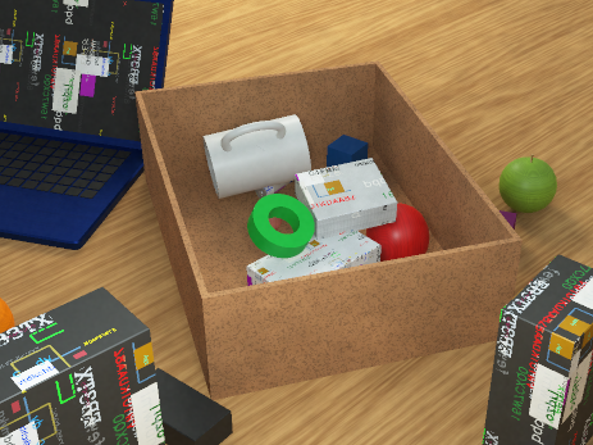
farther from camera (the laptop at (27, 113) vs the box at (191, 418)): The laptop
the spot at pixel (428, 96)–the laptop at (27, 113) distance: 547 mm
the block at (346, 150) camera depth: 1198 mm
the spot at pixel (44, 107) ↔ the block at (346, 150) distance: 402 mm
